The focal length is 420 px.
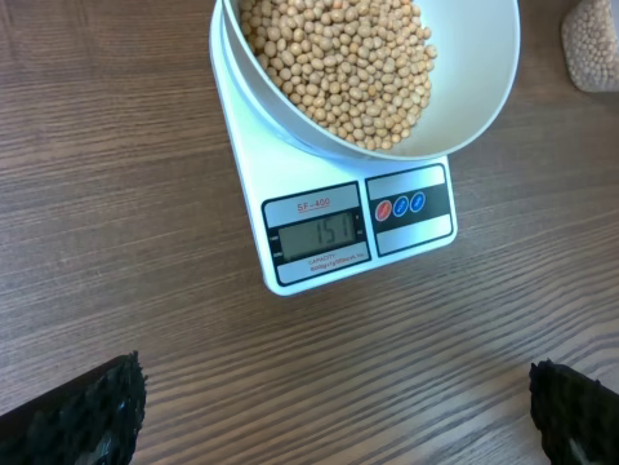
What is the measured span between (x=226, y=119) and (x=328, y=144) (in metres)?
0.10

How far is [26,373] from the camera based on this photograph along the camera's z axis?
0.24 meters

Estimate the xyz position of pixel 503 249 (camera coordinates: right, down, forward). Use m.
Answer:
(0.166, 0.015, 0.342)

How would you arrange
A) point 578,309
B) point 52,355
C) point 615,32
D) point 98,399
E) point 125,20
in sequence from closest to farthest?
1. point 98,399
2. point 52,355
3. point 125,20
4. point 615,32
5. point 578,309

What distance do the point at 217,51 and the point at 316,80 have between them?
0.221 feet

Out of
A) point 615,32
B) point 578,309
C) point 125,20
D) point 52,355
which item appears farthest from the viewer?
point 578,309

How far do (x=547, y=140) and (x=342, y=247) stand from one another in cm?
23.6

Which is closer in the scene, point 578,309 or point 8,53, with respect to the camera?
point 8,53

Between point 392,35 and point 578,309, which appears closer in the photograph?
point 392,35

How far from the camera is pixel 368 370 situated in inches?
11.70

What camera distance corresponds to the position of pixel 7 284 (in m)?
0.24

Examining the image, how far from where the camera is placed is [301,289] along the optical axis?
270 mm

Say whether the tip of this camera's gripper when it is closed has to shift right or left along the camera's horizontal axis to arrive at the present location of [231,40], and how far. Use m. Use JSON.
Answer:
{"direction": "left", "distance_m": 0.042}

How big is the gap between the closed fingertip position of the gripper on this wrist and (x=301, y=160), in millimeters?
189

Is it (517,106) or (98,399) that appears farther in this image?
(517,106)

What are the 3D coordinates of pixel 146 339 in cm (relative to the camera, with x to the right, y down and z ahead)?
(-9.5, 6.3, 25.5)

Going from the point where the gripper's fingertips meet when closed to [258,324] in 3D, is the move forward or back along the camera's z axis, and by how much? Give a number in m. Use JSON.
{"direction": "forward", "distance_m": 0.181}

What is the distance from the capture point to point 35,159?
0.24 meters

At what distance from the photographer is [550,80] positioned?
37.1 cm

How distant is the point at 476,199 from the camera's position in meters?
0.34

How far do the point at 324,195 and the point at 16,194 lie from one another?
6.71 inches

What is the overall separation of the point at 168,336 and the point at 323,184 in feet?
0.43

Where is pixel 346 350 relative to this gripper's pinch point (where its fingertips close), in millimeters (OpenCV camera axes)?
(18, 49, 198)

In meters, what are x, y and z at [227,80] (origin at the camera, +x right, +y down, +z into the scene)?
(-0.049, -0.091, 0.257)

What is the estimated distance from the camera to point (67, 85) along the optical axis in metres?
0.25

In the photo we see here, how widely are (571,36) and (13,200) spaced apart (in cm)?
44.7

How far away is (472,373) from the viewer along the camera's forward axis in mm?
326
